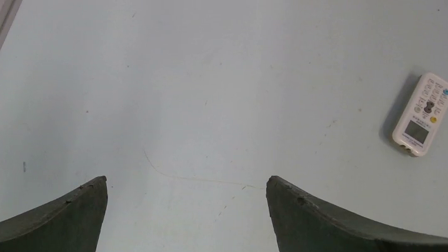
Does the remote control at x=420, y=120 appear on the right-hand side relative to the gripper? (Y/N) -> Y
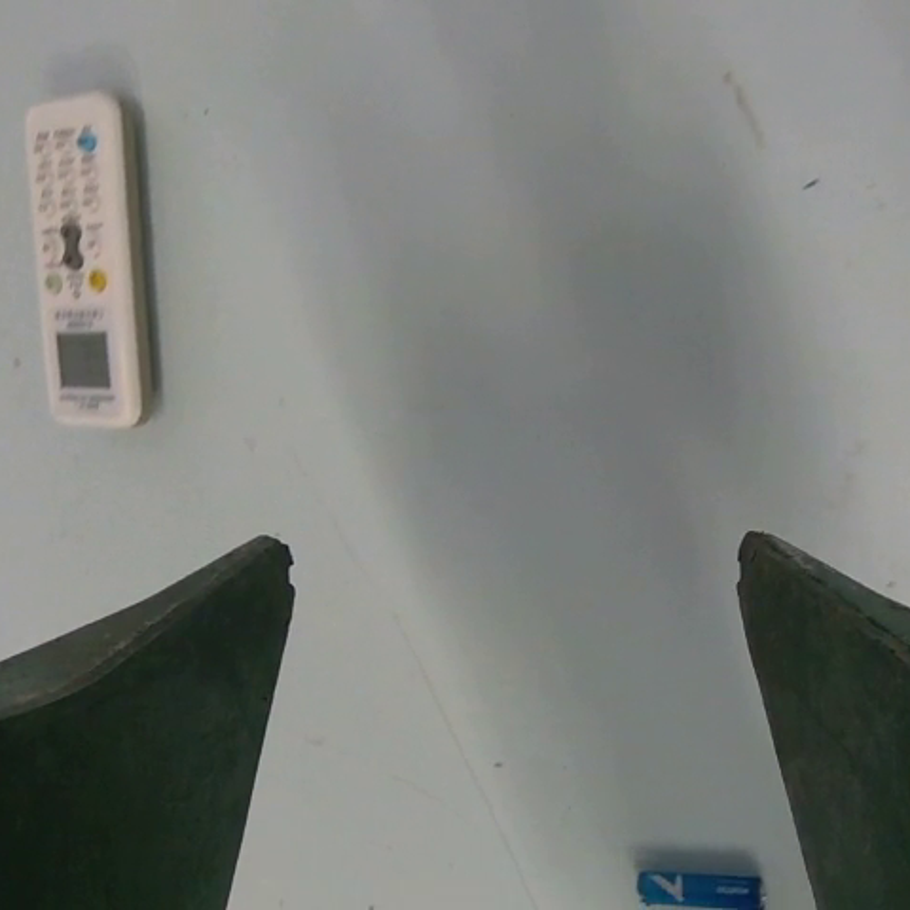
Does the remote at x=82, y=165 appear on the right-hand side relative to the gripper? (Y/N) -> N
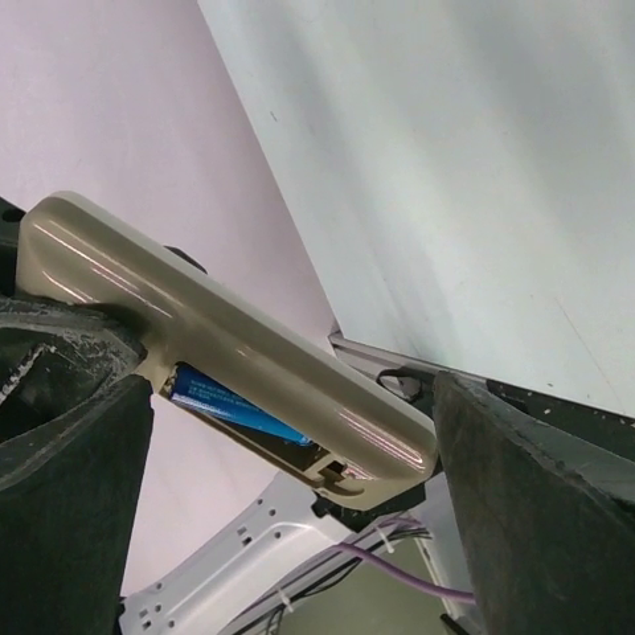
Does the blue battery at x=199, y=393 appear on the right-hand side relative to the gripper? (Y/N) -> N
